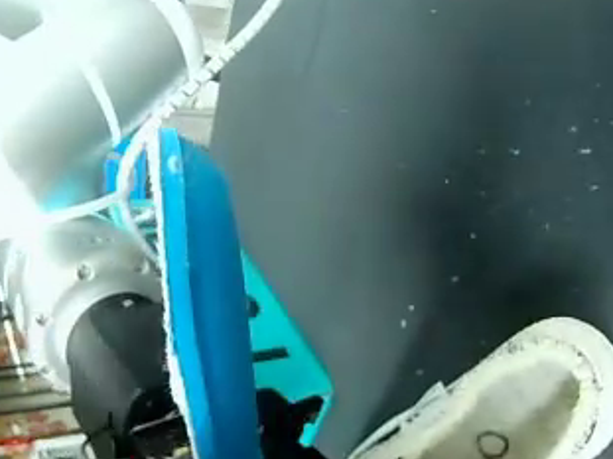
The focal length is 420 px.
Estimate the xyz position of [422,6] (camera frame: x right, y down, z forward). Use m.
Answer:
(0.087, -0.160, 0.260)

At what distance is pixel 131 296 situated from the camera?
200 mm

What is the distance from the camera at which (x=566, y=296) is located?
0.610ft

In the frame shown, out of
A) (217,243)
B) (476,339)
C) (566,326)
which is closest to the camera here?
(217,243)

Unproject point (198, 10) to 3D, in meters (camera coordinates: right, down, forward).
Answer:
(-0.649, -1.495, 2.456)

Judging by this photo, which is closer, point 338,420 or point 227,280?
point 227,280

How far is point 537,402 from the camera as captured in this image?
0.597 feet

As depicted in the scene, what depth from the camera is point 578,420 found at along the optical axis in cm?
13.2

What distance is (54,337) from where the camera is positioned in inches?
7.12

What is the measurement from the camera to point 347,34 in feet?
1.099

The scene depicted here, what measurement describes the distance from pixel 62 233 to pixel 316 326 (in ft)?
0.832

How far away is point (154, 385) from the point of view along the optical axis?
142mm

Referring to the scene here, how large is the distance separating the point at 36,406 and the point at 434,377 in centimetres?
268.3

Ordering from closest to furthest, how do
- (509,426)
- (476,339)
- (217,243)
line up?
(217,243) → (509,426) → (476,339)

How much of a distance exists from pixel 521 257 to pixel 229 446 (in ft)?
0.650

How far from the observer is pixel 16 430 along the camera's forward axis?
1838 mm

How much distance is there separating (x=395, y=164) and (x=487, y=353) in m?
0.146

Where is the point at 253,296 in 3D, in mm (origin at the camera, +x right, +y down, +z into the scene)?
(-58, 74, 453)

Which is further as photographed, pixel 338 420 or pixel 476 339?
pixel 338 420

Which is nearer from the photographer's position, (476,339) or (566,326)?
(566,326)

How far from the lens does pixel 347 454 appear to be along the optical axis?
1.139ft

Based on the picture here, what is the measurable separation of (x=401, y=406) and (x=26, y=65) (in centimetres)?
33.5

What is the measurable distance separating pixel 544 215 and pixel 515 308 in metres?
0.055
